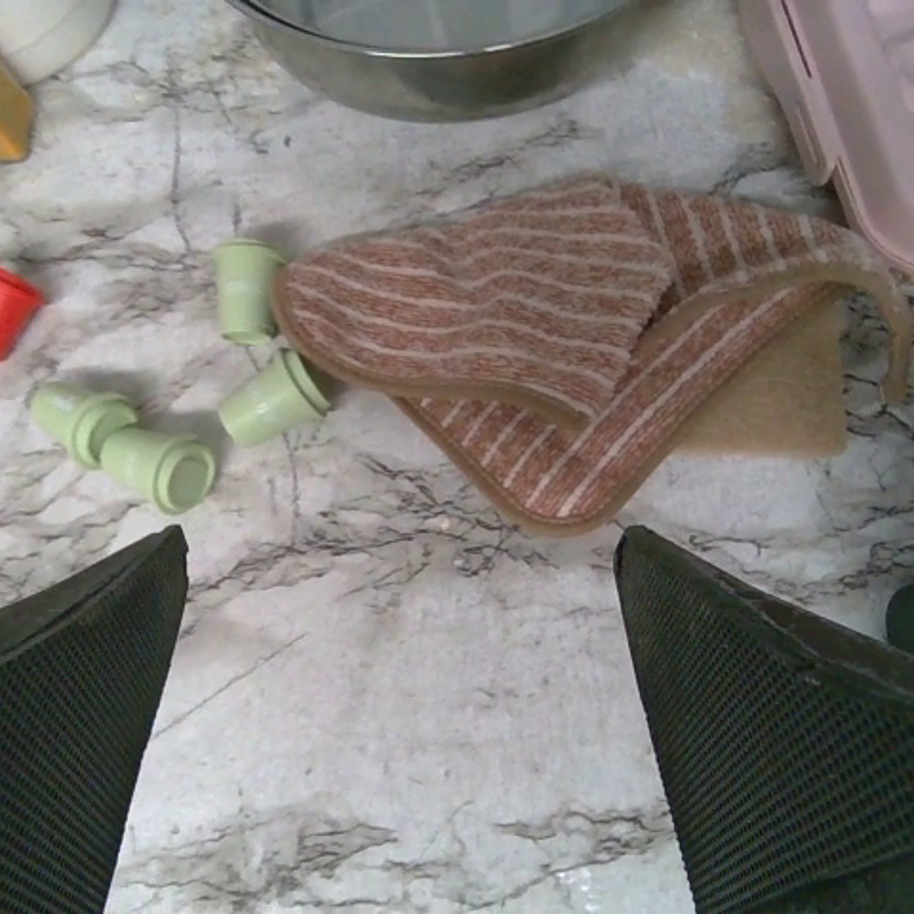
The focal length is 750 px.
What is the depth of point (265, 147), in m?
0.393
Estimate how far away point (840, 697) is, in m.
0.070
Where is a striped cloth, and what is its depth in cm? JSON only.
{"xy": [549, 328], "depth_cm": 29.8}
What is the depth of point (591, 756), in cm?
28.9
